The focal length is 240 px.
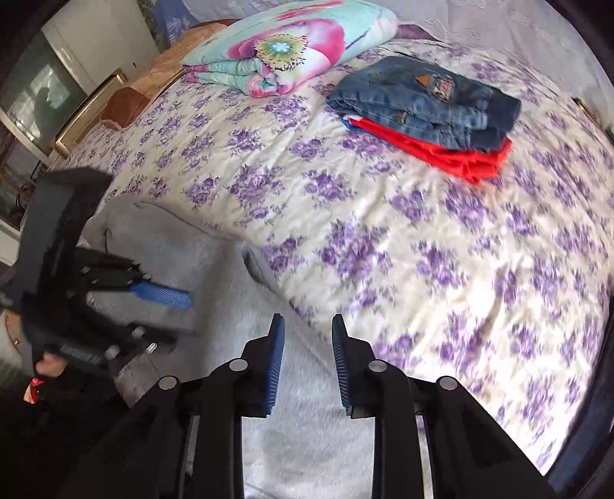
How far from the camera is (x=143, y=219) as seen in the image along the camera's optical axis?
0.242 meters

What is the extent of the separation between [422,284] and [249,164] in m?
0.269

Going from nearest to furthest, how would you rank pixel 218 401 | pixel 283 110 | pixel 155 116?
pixel 218 401 < pixel 283 110 < pixel 155 116

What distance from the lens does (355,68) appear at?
0.366 metres

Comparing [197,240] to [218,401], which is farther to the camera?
[197,240]

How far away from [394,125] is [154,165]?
408 millimetres

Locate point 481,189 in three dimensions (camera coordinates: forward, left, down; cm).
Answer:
(24.0, -22.9, -9.5)

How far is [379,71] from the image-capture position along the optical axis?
271 millimetres

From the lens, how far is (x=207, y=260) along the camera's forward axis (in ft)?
0.767

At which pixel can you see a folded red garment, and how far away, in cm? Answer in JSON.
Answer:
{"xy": [457, 154], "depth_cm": 23.3}

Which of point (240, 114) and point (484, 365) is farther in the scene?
point (240, 114)

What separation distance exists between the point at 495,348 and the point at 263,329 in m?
0.244

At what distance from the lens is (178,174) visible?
0.320m

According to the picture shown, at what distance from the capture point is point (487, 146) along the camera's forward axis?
19.1 centimetres

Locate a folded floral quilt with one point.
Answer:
[292, 50]

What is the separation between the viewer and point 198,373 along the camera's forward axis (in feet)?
0.656

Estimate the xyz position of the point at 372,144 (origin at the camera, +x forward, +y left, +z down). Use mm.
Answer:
(287, -87, -159)

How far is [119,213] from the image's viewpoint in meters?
0.236

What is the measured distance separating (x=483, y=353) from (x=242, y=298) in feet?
0.834
